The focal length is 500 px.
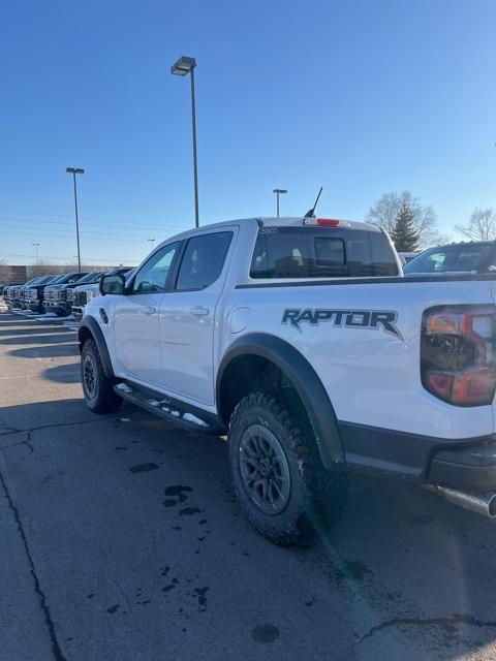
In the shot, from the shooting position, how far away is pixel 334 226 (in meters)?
4.20

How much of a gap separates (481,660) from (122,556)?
1953mm

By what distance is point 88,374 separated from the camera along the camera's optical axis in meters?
6.34

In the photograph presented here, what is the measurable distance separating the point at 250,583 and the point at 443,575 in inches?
42.7

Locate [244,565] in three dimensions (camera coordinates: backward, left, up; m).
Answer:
(-2.94, 0.02, -1.37)

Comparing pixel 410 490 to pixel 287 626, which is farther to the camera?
pixel 410 490

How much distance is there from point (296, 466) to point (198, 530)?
918mm

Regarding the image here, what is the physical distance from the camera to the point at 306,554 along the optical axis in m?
3.07

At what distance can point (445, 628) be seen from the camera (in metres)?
2.39

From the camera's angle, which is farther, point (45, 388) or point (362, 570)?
point (45, 388)

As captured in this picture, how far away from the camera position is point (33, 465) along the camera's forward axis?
448cm

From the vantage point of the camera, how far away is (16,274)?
2643 inches

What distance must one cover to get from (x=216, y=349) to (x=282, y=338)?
786 millimetres

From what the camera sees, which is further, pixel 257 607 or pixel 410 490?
pixel 410 490

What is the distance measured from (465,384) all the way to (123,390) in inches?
150

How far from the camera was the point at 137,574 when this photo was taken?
284 cm

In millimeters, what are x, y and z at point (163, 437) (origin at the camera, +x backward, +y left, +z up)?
(-5297, 884, -1123)

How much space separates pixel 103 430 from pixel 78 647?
3.37 metres

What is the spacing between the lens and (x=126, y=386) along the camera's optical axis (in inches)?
213

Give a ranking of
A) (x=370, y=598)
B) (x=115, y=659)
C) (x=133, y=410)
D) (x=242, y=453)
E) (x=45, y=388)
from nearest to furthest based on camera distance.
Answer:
(x=115, y=659), (x=370, y=598), (x=242, y=453), (x=133, y=410), (x=45, y=388)

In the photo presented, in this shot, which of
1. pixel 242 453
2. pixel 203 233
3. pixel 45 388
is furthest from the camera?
pixel 45 388

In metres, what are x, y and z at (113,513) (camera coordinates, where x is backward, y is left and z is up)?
(-3.56, 0.95, -1.29)

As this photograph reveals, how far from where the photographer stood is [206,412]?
394cm
